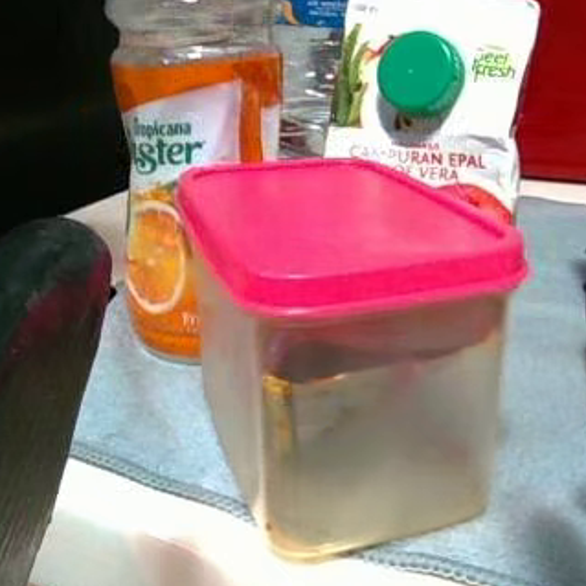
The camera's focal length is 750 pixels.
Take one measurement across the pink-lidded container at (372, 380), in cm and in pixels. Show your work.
Actual span ~ 10.5 cm
Edges: (342, 160), (395, 538)
Span in pixels = sqrt((395 - 342)**2 + (538 - 160)**2) = 382 px
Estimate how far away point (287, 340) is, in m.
0.154
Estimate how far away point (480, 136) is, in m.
0.258
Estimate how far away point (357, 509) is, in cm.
16.8
